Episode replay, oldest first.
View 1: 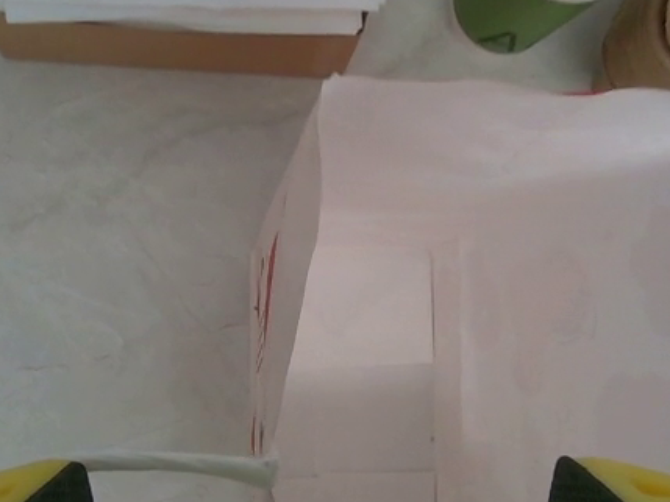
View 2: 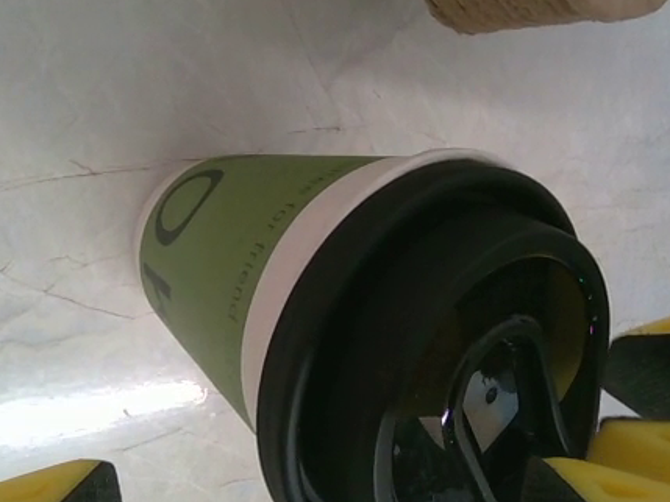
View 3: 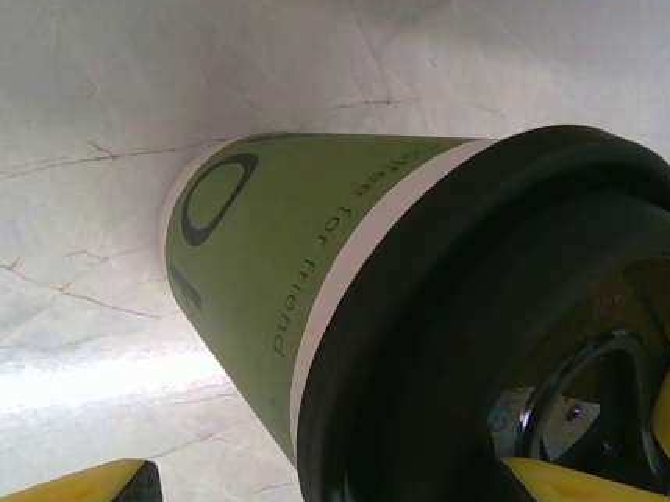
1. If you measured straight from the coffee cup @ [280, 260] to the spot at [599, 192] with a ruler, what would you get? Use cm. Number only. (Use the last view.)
5.3
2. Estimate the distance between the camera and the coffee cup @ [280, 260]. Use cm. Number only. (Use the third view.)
10.9
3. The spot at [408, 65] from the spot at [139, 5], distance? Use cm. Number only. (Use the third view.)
9.5
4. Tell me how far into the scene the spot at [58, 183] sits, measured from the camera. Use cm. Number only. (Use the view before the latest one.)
18.2
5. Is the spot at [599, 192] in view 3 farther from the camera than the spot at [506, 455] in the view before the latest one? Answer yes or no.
No.
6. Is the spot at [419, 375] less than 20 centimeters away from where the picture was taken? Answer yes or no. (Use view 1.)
No.
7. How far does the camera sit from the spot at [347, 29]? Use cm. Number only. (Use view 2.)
23.4
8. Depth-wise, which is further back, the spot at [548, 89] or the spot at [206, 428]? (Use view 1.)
spot at [548, 89]
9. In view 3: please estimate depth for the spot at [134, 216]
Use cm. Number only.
17.3
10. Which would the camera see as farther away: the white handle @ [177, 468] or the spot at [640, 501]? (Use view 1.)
white handle @ [177, 468]
